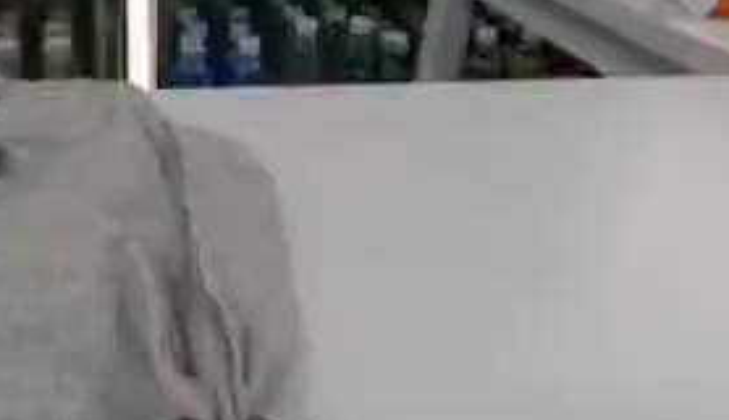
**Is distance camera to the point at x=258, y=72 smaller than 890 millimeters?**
No

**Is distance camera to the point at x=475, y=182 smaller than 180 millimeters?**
No

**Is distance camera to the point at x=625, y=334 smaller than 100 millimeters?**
No

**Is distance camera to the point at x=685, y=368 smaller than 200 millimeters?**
No

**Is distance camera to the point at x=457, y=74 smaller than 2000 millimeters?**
Yes

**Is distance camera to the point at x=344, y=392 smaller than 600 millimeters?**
Yes

